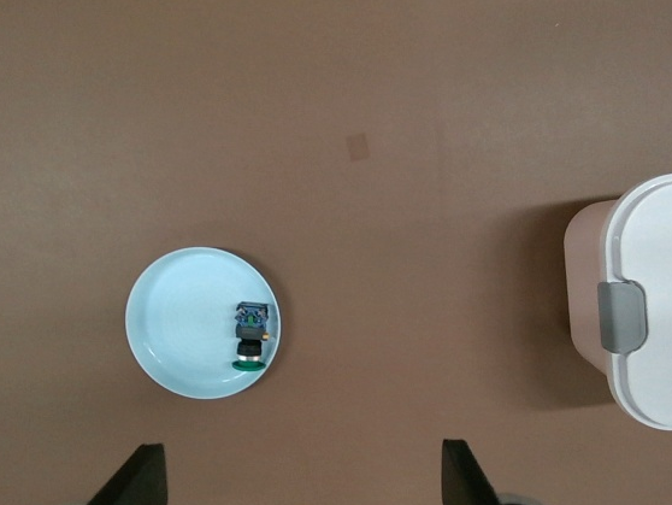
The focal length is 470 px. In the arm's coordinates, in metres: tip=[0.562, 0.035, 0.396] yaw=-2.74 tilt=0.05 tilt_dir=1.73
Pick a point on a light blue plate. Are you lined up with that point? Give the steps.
Light blue plate: at (186, 297)
Going straight down, the gripper lands at: (332, 278)
Error right in the image ≈ -0.178 m
Error up in the image ≈ -0.019 m
Image right, in the arm's axes = (cos(yaw), sin(yaw)) = (cos(-2.74), sin(-2.74)) = (-0.920, -0.391)
Image up, in the arm's axes = (-sin(yaw), cos(yaw)) = (0.391, -0.920)
Move = error right × image right + error up × image up = -0.178 × (-0.920, -0.391) + (-0.019) × (0.391, -0.920) = (0.156, 0.087) m
New position = tip + move = (0.562, 0.035) + (0.156, 0.087) = (0.718, 0.122) m
Length of the move = √(0.156² + 0.087²) = 0.179 m
Lined up (within 0.02 m)? 0.179 ≥ 0.02, so no
